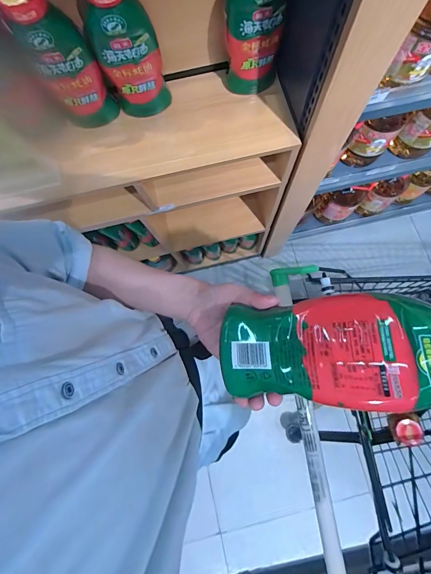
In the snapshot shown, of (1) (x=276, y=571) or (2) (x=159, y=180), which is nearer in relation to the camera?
(2) (x=159, y=180)

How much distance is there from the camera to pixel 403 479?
2.683ft

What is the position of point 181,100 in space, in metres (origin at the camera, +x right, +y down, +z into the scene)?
(-0.065, -0.367, 0.559)

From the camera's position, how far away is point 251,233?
1.07m

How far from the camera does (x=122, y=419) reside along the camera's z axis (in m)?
0.31

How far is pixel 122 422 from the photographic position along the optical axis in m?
0.30

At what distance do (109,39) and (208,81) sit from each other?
0.23m

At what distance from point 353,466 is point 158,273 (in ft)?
4.74

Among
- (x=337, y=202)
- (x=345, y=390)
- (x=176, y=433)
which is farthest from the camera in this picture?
(x=337, y=202)

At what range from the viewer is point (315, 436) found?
0.55 metres

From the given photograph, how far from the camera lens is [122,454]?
0.932ft

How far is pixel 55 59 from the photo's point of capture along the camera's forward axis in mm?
408

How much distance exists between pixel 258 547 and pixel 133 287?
136.3 centimetres

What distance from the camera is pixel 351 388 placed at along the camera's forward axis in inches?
11.10

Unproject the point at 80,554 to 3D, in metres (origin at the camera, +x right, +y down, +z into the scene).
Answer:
(-0.080, 0.153, 0.225)

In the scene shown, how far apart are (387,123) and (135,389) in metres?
0.88

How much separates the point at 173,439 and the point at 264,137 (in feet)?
1.58

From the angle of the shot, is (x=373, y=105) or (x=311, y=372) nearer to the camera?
(x=311, y=372)

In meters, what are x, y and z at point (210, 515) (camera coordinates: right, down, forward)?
(-0.017, 0.853, 1.434)

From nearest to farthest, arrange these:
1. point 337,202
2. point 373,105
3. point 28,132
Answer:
point 28,132
point 373,105
point 337,202

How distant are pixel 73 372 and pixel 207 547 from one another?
1.43 metres

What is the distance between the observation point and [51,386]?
24.9 cm

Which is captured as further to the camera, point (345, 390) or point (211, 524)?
point (211, 524)
